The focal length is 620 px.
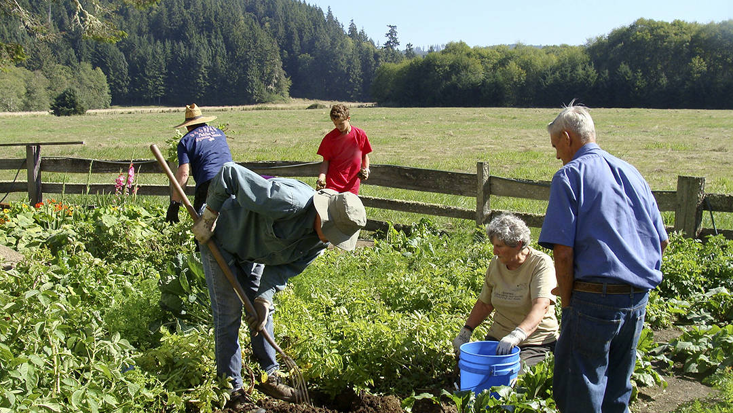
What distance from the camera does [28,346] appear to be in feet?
10.6

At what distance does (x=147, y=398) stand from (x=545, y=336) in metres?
2.35

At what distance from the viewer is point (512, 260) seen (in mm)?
3633

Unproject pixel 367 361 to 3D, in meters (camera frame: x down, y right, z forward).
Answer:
(0.96, 0.01, 3.87)

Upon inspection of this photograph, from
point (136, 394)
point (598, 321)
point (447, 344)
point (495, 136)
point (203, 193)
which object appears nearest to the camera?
point (598, 321)

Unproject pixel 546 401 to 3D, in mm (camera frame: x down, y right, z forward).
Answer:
(1033, 954, 3293)

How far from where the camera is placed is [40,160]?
30.6ft

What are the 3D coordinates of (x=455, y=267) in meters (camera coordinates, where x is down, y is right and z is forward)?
(0.56, 0.81, 5.70)

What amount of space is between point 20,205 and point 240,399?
5.25m

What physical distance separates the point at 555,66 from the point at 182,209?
77.6 meters

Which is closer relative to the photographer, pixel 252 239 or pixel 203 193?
pixel 252 239

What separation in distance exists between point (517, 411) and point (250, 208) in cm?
172

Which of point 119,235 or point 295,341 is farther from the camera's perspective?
point 119,235

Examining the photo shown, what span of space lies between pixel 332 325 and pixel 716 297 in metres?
3.26

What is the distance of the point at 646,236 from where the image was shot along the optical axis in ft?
8.99

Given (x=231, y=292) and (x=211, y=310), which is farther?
(x=211, y=310)

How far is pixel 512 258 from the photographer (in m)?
3.61

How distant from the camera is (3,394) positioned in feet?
9.34

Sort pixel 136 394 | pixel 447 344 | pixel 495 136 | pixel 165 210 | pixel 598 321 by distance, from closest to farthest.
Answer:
pixel 598 321 < pixel 136 394 < pixel 447 344 < pixel 165 210 < pixel 495 136

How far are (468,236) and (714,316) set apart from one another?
2.50 meters

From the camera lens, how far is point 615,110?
2079 inches

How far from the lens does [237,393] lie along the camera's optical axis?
3.58 m

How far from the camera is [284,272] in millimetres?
3564
